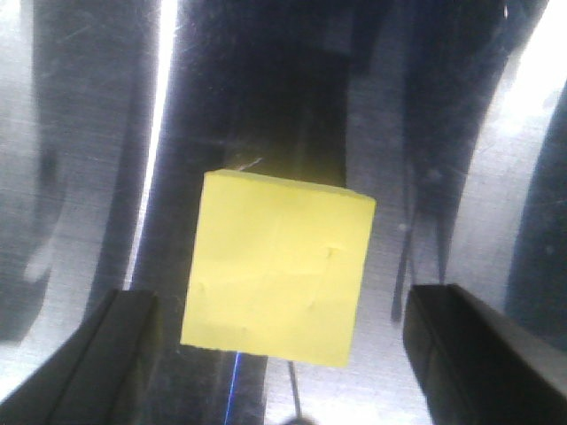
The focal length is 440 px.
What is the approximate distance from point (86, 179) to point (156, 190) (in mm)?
31

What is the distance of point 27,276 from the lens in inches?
7.75

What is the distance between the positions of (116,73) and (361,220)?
0.128 m

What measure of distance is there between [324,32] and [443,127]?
66 mm

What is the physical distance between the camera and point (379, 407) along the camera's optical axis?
0.657ft

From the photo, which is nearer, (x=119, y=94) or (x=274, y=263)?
(x=274, y=263)

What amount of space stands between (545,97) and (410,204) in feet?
0.238

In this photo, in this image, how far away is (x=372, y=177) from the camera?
194 mm

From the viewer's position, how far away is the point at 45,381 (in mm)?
73

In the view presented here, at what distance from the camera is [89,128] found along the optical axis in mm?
192

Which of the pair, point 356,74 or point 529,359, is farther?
point 356,74

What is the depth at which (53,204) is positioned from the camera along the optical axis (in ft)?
0.633

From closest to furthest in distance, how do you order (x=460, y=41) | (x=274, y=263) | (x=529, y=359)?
(x=529, y=359) → (x=274, y=263) → (x=460, y=41)

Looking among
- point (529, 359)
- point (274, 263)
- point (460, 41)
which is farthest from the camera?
point (460, 41)

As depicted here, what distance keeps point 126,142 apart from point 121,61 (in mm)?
35

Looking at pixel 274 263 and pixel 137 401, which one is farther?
pixel 274 263

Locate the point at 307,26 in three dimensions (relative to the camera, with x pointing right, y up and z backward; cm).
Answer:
(1.1, 7.3, -18.7)

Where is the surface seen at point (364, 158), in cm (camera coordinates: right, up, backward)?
(3.6, 1.8, -19.3)

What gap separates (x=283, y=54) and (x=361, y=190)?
0.068 m

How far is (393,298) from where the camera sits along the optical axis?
19.8cm

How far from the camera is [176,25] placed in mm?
189

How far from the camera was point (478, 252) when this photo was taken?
0.199m

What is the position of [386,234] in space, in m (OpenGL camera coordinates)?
(0.046, -0.016, -0.195)
